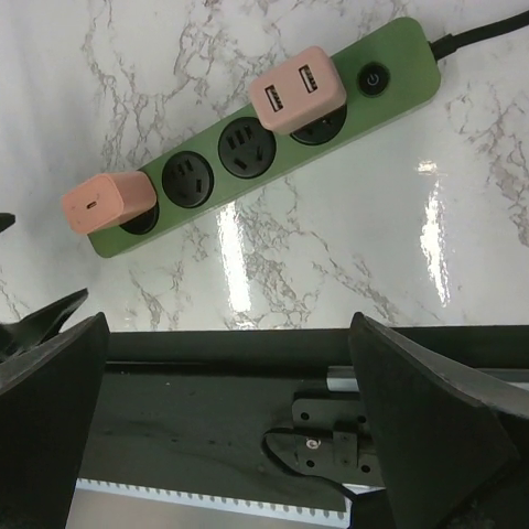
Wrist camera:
Query: The power button seen at (373, 79): how wide in inches? Number only.
Result: 0.6
Query: Camera distance of the power button seen at (373, 79) in inches? Number only.
Result: 9.2
Query: i need the depth for the green socket strip seen at (397, 46)
Report lengths in inches. Number only.
Result: 8.9
